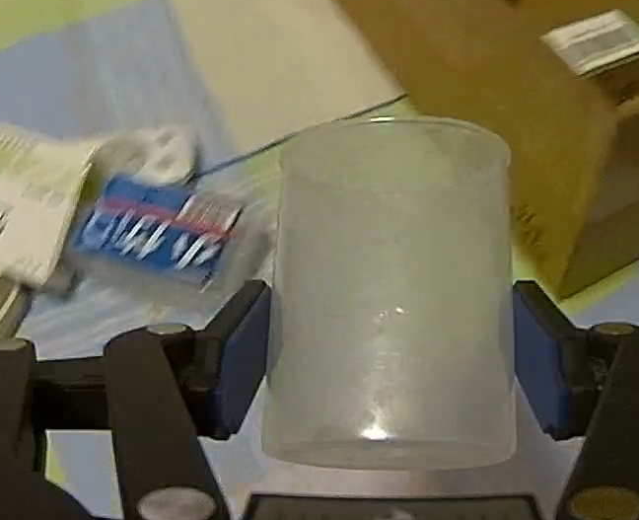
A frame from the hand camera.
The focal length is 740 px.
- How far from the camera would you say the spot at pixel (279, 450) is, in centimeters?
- roughly 13.9 cm
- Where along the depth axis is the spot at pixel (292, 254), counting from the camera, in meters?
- roughly 0.147 m
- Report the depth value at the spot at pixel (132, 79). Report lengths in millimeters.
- roughly 448 mm
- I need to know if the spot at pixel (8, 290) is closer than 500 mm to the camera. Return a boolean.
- true
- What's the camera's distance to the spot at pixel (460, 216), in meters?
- roughly 0.142 m
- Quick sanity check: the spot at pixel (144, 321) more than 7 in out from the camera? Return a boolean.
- true
